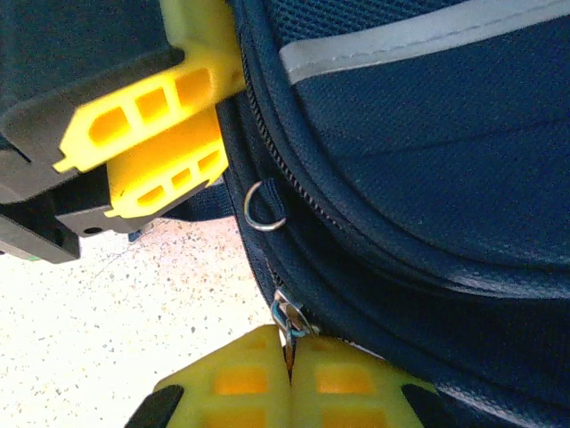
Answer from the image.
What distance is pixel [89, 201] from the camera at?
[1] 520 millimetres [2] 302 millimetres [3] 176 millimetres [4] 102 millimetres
4
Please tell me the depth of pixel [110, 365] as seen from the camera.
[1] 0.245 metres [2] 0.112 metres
1
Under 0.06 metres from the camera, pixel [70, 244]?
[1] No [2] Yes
1
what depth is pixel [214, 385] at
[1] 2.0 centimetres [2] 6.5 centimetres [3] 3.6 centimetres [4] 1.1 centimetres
2
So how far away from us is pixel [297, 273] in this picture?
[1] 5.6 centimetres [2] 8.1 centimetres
2
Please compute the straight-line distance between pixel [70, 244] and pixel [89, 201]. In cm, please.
2.1 centimetres.
